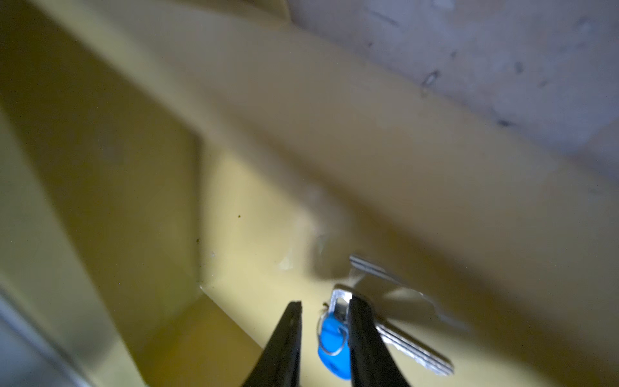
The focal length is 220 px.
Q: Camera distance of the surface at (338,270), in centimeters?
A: Approximately 9.0 cm.
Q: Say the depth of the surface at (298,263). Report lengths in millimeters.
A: The camera is 104 mm from the surface at (298,263).
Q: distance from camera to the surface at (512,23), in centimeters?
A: It's 4.5 cm away.
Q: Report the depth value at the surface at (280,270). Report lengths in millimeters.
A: Approximately 113 mm.
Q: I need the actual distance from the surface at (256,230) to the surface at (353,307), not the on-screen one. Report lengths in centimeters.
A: Roughly 5.6 cm.
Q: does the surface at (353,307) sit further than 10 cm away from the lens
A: No.
